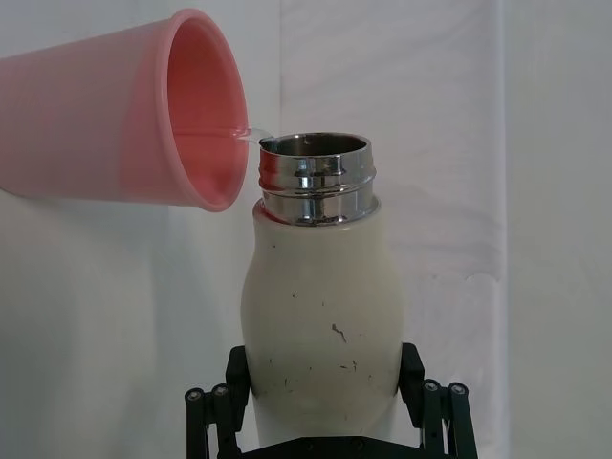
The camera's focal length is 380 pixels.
1. Camera-wise, pixel <484, 81> or pixel <54, 151>, which is closer?
a. pixel <484, 81>
b. pixel <54, 151>
b
2. is the camera less than 7 inches away from pixel <354, 270>
a. Yes
b. No
a
3. How far is pixel <118, 61> away from pixel <451, 211>?
a. 4.1 inches
b. 17.9 inches
c. 8.6 inches
d. 2.0 inches
b
4. What distance is pixel <451, 211> from the camera at?
a. 19.3 inches
b. 68.8 inches
c. 36.5 inches
a
5. How far is pixel <558, 362> from where the picture was taken?
a. 35.3 inches
b. 22.1 inches
b
6. depth from camera for pixel <510, 250>
a. 15.0 inches
b. 34.2 inches
c. 9.9 inches
d. 22.6 inches
d
7. What is the depth value of pixel <118, 61>?
a. 6.6 inches
b. 4.3 inches
b
